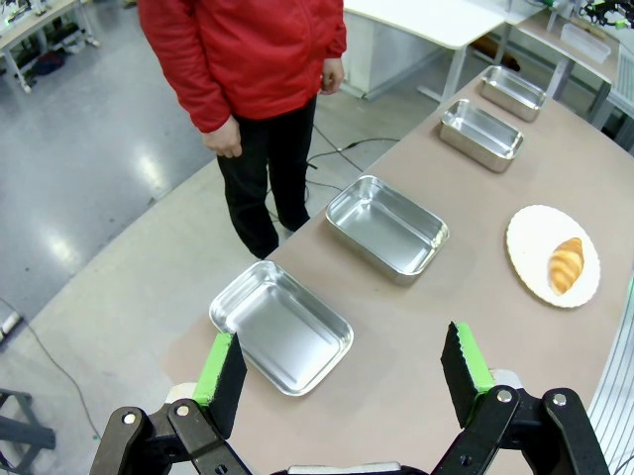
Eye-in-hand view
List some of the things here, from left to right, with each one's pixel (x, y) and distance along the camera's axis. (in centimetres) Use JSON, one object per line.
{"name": "silver metal tray", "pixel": [292, 337], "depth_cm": 51.5}
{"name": "white table", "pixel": [388, 398], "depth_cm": 46.8}
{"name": "silver metal tray", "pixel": [399, 237], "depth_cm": 60.5}
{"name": "white table", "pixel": [454, 25], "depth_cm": 112.9}
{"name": "silver metal tray", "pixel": [492, 142], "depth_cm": 74.5}
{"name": "silver metal tray", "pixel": [505, 88], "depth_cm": 87.0}
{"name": "white plate", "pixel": [534, 232], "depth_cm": 61.1}
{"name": "white table", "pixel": [535, 27], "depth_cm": 126.1}
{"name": "croissant", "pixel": [567, 261], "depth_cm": 53.4}
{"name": "clear plastic container", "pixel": [572, 35], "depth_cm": 126.7}

